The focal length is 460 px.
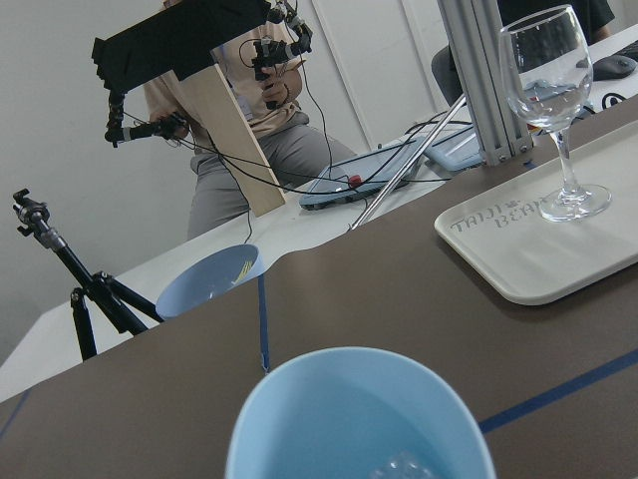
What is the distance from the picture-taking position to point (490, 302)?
0.42m

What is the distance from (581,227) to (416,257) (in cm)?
17.2

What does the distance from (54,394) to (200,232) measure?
0.84m

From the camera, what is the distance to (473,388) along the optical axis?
351 mm

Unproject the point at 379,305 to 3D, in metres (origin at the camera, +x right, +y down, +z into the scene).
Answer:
(0.064, 0.068, 0.494)

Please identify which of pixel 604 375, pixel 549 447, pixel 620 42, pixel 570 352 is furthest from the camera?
pixel 620 42

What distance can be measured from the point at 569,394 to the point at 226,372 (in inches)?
13.30

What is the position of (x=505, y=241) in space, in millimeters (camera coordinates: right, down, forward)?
(197, 0, 491)

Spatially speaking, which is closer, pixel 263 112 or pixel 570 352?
pixel 570 352

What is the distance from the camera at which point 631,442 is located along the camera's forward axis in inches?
10.59

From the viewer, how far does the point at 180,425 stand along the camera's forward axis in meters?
0.47

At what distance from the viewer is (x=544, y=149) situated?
24.80 inches

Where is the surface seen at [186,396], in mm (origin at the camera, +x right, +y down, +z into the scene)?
(-144, 168, 503)

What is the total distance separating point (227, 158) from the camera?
1.20m

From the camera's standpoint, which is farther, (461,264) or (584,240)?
(461,264)

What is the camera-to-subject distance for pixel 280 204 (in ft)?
4.11

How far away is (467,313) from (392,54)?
7.411ft

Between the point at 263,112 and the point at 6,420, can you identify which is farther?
the point at 263,112

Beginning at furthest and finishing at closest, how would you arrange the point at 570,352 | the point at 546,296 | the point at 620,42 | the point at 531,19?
the point at 620,42
the point at 531,19
the point at 546,296
the point at 570,352

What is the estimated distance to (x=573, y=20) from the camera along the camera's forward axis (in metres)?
0.40

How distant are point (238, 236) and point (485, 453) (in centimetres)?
107.0

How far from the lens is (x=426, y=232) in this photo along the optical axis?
0.58 metres

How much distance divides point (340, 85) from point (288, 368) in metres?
2.38
